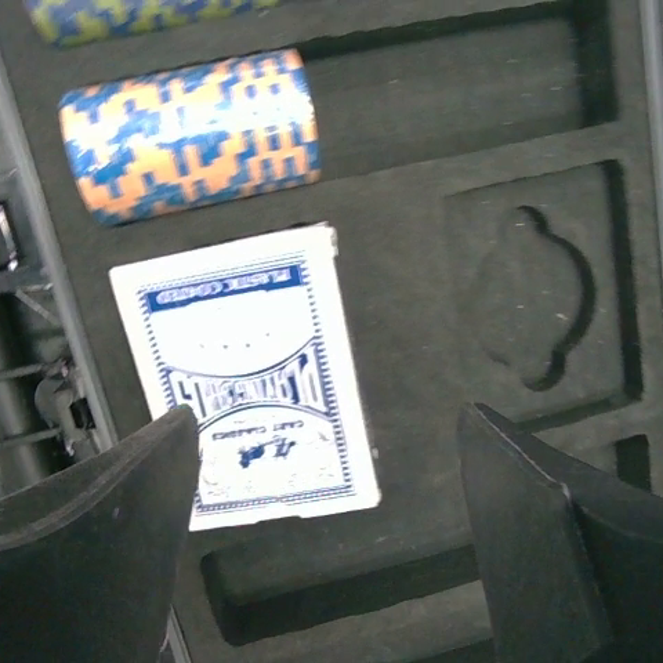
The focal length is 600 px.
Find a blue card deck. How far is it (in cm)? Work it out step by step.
Location: (249, 375)
Opposite edges: (220, 244), (276, 518)
Apparent size = sqrt((276 - 220)^2 + (518 - 244)^2) = 280 px
True size ≈ 9.2 cm
Depth = focal length * true size / apparent size = 600 * 9.2 / 280 = 19.7 cm
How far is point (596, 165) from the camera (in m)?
0.213
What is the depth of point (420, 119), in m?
0.210
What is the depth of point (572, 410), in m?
0.232
